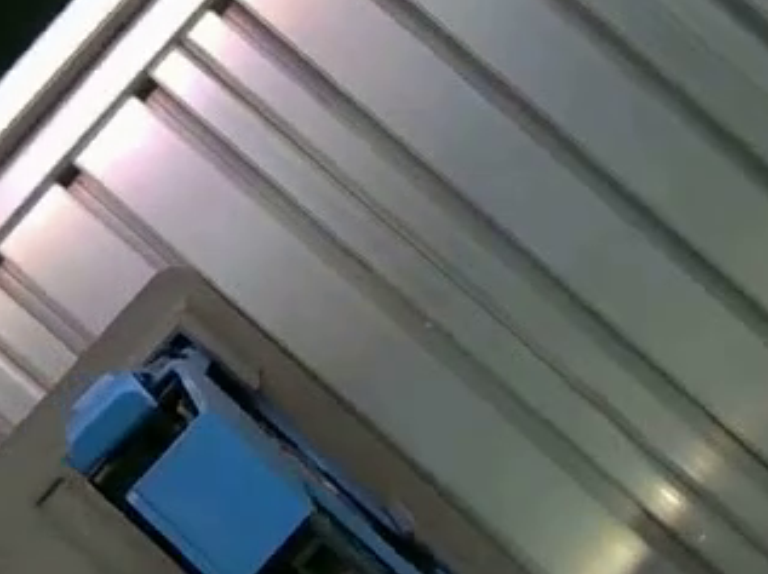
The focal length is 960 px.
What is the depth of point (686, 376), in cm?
33.0
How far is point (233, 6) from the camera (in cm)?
33.8
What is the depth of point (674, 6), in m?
0.336
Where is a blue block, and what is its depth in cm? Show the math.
Position in the image: (219, 492)
Opposite edges: (170, 448), (274, 553)
Span in pixels = sqrt((274 - 170)^2 + (553 - 448)^2) = 148 px
Actual span: about 2.6 cm
Distance = focal length * actual span / span in pixels = 960 * 2.6 / 148 = 16.9 cm
